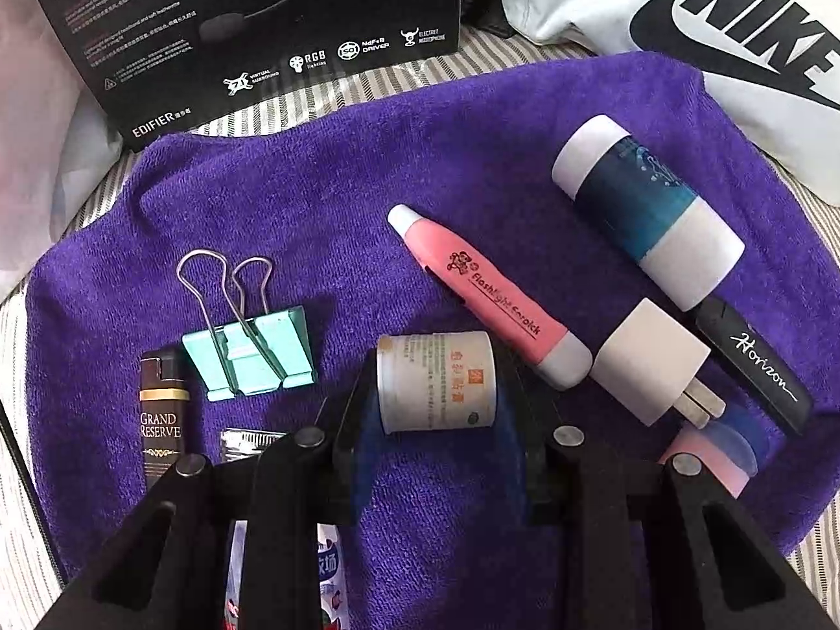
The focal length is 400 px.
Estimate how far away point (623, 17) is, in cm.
16.0
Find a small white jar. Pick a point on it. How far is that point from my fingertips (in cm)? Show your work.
Where the fingertips would meet: pixel (437, 362), depth ≈ 13.1 cm
Small white jar: pixel (437, 381), depth ≈ 10.1 cm
Ahead = object depth - fingertip depth = 10.1 - 13.1 = -3.0 cm
Right of the fingertips ≈ 0.0 cm
Down from the fingertips ≈ -0.3 cm
Straight-line distance = √(ahead² + right² + down²) = √((-3.0)² + 0.0² + (-0.3)²) = 3.0 cm
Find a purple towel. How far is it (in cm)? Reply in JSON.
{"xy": [327, 199], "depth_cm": 15.1}
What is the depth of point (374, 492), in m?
0.109
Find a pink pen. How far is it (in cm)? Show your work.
Pixel: (489, 297)
Edge pixels: (472, 312), (504, 275)
Apparent size = √((504 - 472)² + (312 - 275)²) = 49 px
Real size ≈ 1.6 cm
Depth = focal length · real size / apparent size = 400 · 1.6 / 49 = 13.1 cm
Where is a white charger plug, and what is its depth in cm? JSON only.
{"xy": [651, 361], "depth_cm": 10.0}
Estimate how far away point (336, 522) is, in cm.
6.5
